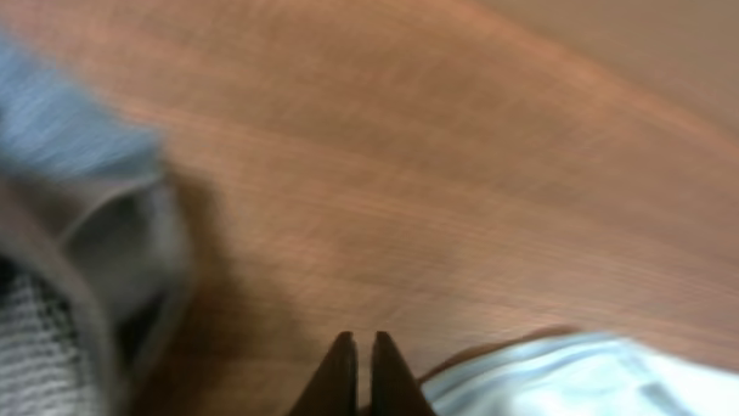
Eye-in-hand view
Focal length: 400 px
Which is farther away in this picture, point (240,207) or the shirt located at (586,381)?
the shirt located at (586,381)
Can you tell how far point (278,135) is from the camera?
approximately 14.5 centimeters
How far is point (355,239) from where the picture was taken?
approximately 14.5 centimeters
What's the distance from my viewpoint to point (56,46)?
approximately 12.3 centimeters
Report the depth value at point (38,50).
approximately 12.0 centimeters
